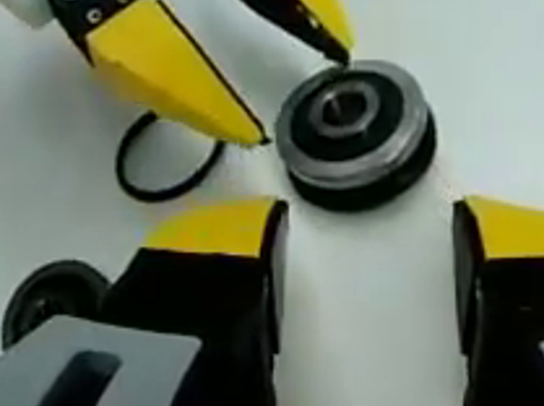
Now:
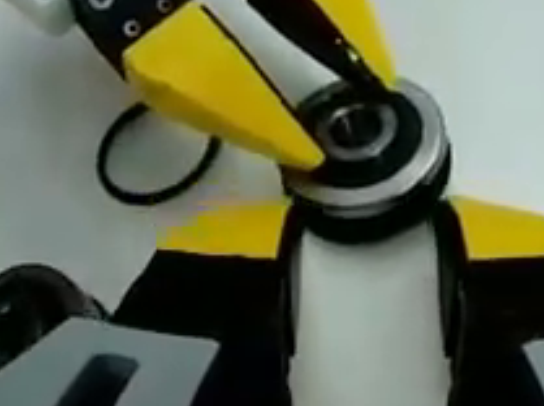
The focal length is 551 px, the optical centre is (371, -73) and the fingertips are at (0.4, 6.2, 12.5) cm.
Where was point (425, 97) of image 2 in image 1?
[403, 75]
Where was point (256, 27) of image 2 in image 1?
[231, 8]
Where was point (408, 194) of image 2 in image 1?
[392, 165]
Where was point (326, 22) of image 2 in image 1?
out of view
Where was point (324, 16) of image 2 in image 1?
out of view
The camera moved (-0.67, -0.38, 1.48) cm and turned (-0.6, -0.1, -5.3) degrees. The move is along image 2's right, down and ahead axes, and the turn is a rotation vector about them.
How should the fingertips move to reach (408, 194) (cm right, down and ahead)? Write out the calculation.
In image 1: (392, 165)
Lens distortion: too large to triangulate
Depth by eye ≈ 11.4 cm
Right of the camera ≈ 0.8 cm
Down from the camera ≈ 6.0 cm
Offset = (right, down, depth) - fingertips = (0.8, 6.0, 11.4) - (0.4, 6.2, 12.5) = (0.4, -0.2, -1.1) cm
Would the fingertips close on that exact spot? yes
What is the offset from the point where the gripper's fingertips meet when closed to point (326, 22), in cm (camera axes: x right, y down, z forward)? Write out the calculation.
In image 1: out of view, so can't triangulate
Depth by eye ≈ 13.1 cm
Right of the camera = (x - centre x) · depth / focal length = (326 - 371) · 13.1 / 551 = -1.1 cm
Down from the camera = (y - centre y) · depth / focal length = (22 - (-73)) · 13.1 / 551 = 2.3 cm
Offset = (right, down, depth) - fingertips = (-1.1, 2.3, 13.1) - (0.4, 6.2, 12.5) = (-1.5, -3.9, 0.6) cm
Would the fingertips close on that exact spot? no
